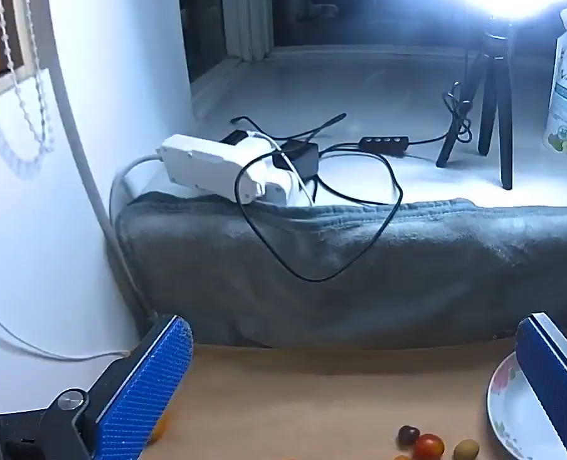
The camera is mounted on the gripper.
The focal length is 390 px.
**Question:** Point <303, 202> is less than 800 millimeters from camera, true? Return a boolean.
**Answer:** True

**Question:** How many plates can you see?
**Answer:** One plate

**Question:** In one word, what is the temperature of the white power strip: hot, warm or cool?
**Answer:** Unknown

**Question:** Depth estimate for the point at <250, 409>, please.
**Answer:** 428 millimeters

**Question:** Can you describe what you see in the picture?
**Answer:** Two blue-padded gripper fingers reach over a brown surface with small round fruits and a plate, in front of a grey cloth and a white ledge holding cables, a power strip and a lit lamp on a stand.

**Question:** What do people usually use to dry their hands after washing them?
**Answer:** A towel

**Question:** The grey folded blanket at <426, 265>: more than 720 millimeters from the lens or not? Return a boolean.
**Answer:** False

